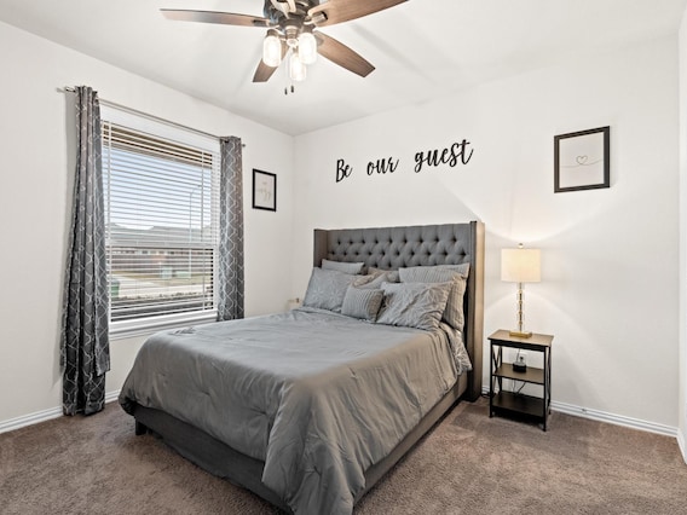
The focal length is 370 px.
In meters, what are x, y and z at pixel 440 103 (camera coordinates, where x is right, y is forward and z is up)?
(0.95, 3.62, 1.50)

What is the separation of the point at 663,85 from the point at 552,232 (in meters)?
1.22

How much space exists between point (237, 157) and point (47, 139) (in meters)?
1.59

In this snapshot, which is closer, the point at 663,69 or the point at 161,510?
the point at 161,510

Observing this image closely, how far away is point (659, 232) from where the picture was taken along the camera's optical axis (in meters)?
2.57

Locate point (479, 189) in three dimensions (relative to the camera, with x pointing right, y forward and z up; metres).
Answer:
(1.24, 3.38, 0.62)

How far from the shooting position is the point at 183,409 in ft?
6.85

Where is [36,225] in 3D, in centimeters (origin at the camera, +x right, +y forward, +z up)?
(-222, 272, 23)

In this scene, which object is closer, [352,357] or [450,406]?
[352,357]

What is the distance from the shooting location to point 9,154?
260 cm

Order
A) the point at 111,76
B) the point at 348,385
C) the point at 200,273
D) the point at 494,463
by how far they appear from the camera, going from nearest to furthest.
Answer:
the point at 348,385 < the point at 494,463 < the point at 111,76 < the point at 200,273

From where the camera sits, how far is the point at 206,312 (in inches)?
154

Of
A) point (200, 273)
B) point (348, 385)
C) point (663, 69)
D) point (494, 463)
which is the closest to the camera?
point (348, 385)

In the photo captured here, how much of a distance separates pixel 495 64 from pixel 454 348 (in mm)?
2293

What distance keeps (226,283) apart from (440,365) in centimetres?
232

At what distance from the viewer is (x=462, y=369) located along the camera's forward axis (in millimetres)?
2892

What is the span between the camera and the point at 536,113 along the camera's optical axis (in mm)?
3092

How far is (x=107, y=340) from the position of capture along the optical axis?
2965 millimetres

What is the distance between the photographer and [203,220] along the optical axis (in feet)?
12.9

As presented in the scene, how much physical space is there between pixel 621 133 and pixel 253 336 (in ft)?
9.91

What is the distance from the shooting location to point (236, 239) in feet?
12.8

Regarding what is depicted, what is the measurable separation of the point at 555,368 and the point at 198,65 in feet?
12.5
